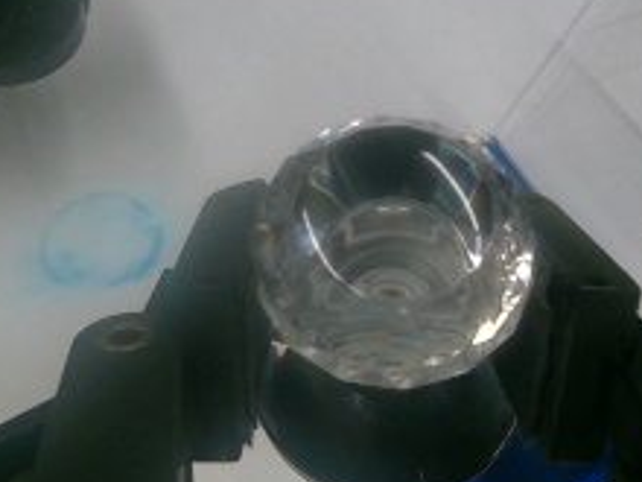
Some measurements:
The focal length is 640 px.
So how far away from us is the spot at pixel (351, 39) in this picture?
Approx. 31 centimetres
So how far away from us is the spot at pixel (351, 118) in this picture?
Approx. 29 centimetres
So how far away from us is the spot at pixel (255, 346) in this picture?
Approx. 9 centimetres
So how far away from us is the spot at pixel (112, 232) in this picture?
Approx. 26 centimetres
